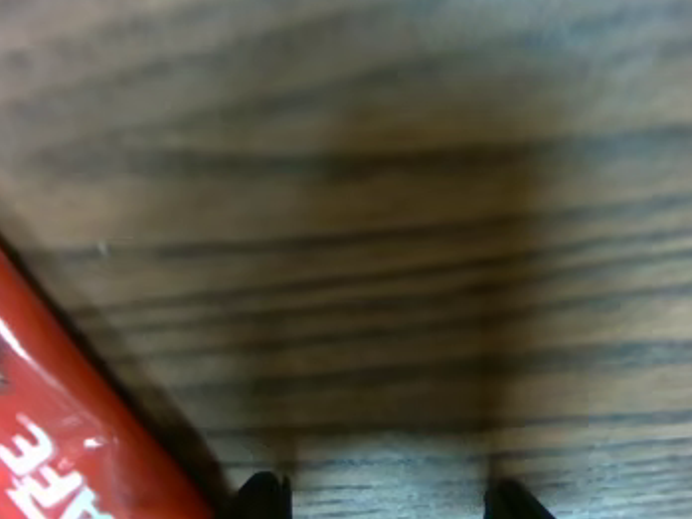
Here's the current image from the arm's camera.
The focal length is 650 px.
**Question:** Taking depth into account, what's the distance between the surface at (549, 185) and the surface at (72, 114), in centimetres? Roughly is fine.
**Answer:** Approximately 7 cm.

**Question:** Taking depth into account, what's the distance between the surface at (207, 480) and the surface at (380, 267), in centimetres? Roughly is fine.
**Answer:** Approximately 5 cm.

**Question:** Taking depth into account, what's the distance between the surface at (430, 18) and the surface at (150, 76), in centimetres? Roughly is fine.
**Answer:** Approximately 4 cm.

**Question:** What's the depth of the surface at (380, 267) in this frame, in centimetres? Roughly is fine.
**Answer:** Approximately 9 cm.

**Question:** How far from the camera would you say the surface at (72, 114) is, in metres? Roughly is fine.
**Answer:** Approximately 0.10 m.

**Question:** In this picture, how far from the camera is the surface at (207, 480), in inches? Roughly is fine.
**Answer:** Approximately 4 in.

